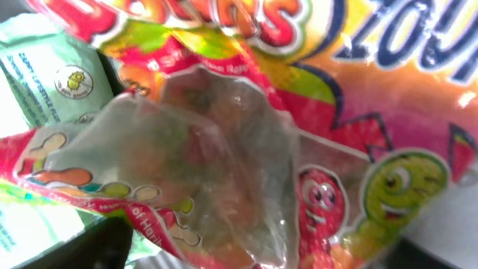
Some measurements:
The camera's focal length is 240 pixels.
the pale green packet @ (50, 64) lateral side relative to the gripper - left
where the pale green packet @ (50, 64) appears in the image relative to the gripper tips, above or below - above
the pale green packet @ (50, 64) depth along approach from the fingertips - 2.4 centimeters
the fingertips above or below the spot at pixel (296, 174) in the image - below
